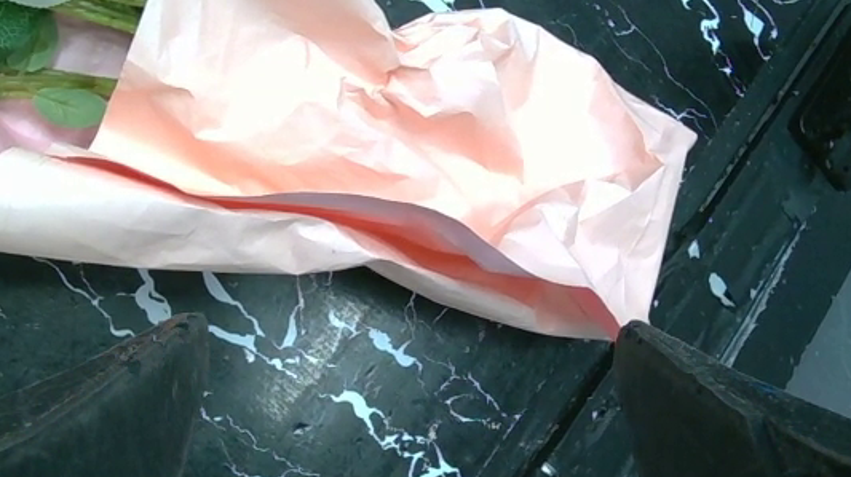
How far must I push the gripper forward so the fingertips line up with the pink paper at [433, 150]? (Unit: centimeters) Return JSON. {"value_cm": 15.2}
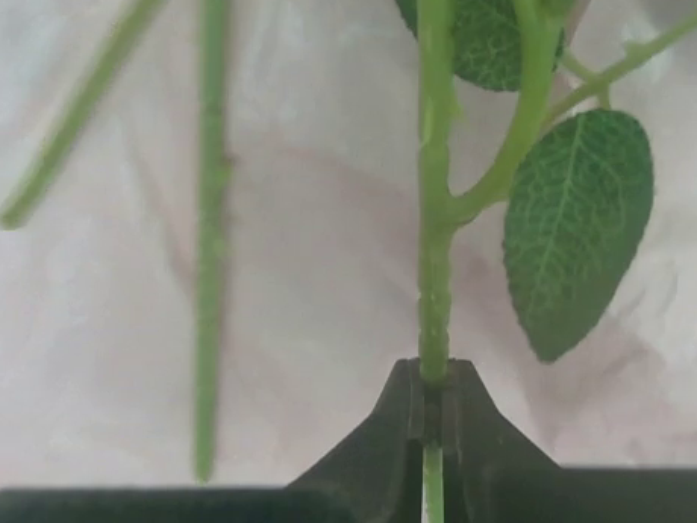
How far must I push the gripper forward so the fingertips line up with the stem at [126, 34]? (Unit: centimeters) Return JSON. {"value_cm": 4.1}
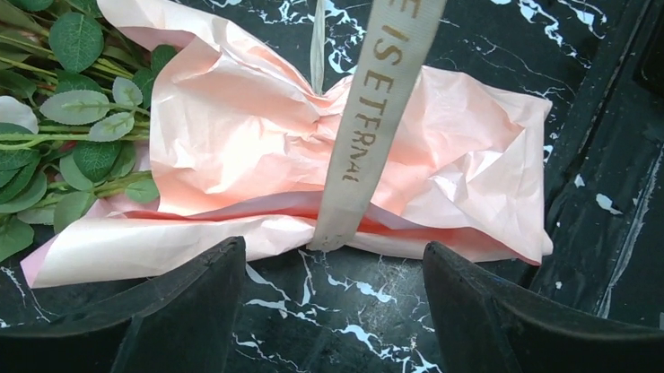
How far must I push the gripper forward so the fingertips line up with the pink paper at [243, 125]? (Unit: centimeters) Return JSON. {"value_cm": 10.8}
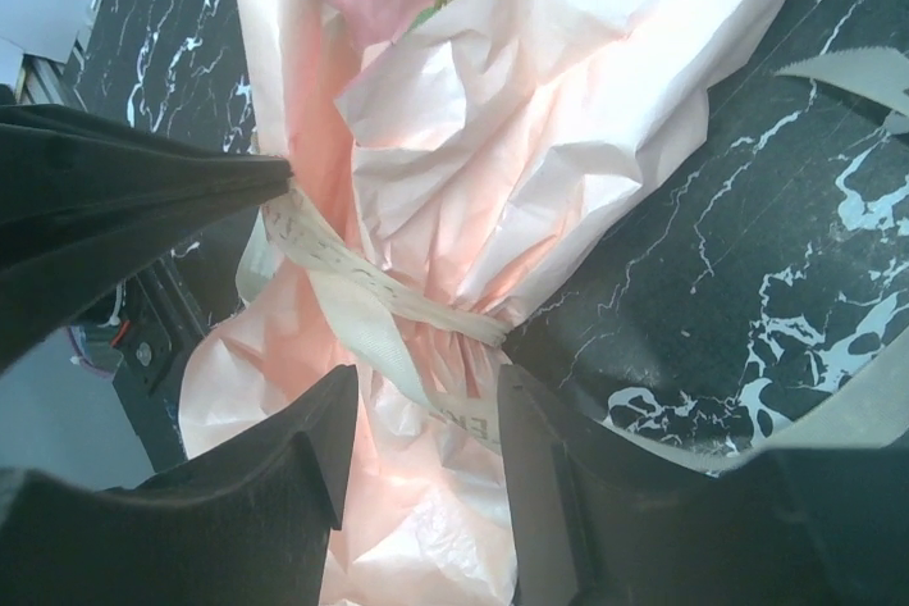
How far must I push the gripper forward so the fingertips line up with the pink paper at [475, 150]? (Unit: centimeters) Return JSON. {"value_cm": 8.0}
